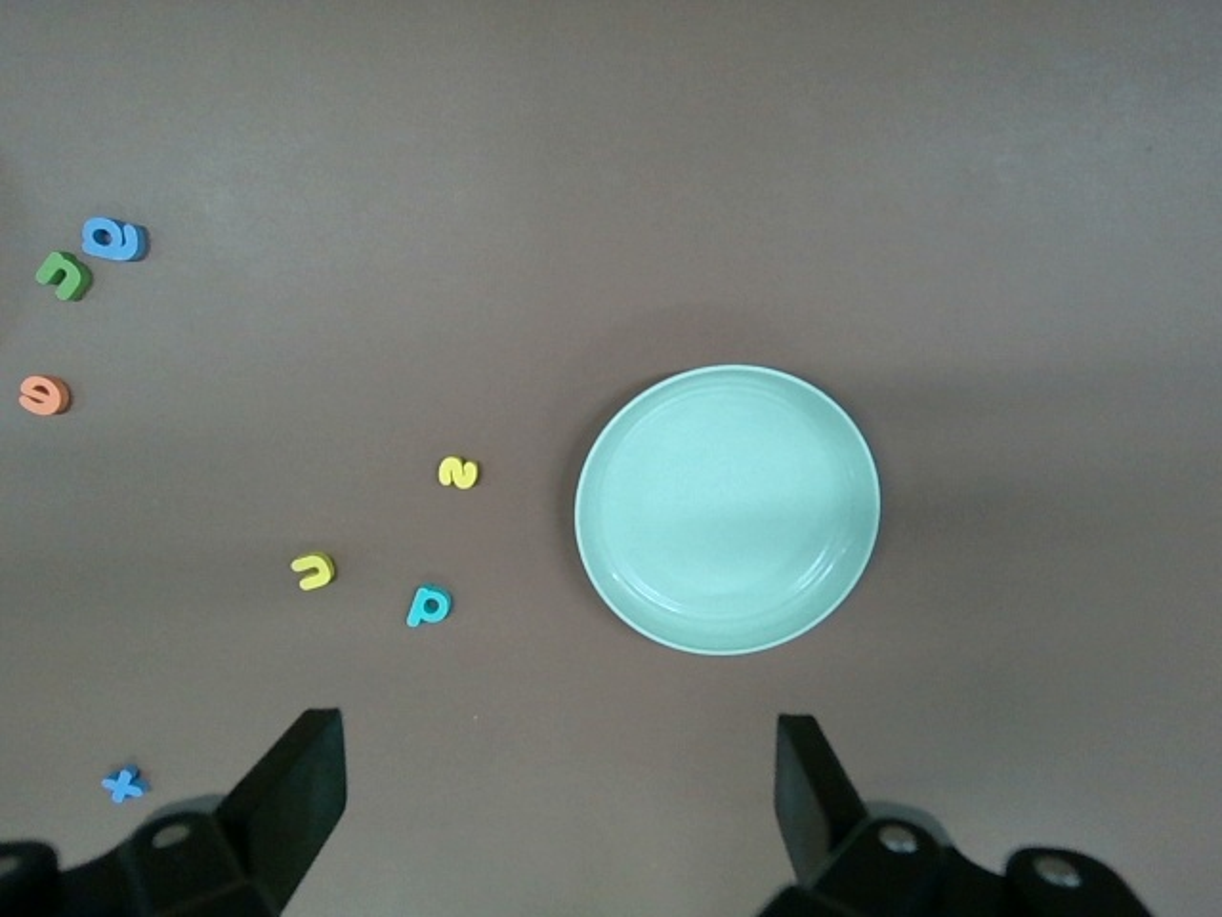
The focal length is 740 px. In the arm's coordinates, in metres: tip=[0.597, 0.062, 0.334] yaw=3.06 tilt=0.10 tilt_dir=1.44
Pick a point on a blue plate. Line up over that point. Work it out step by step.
Blue plate: at (728, 491)
Going straight down, the gripper lands at: (595, 448)
Gap right in the picture: about 0.088 m
Gap up in the picture: about -0.036 m
Picture right, in the arm's axes = (cos(yaw), sin(yaw)) = (cos(3.06), sin(3.06)) = (-0.997, 0.082)
Picture up, in the arm's axes = (-sin(yaw), cos(yaw)) = (-0.082, -0.997)
Move = gap right * picture right + gap up * picture up = 0.088 * (-0.997, 0.082) + (-0.036) * (-0.082, -0.997) = (-0.085, 0.043) m
New position = tip + move = (0.597, 0.062) + (-0.085, 0.043) = (0.512, 0.105) m
Length of the move = sqrt((-0.085)^2 + 0.043^2) = 0.095 m
Already lined up (within 0.02 m)? 0.095 >= 0.02, so no
